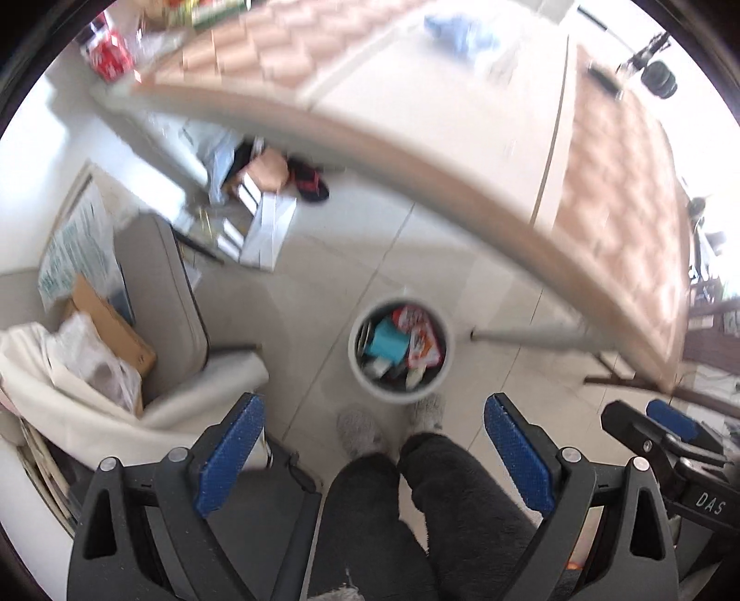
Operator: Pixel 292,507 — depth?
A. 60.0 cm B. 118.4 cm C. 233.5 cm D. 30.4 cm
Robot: A
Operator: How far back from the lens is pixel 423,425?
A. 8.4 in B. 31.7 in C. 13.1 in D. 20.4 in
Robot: B
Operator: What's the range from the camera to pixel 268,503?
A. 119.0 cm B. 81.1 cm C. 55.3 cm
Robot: C
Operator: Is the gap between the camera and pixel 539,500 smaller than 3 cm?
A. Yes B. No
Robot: B
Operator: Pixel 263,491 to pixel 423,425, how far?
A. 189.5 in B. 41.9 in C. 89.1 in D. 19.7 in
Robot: D
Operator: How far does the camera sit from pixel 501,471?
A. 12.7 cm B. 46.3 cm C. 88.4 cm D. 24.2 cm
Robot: C
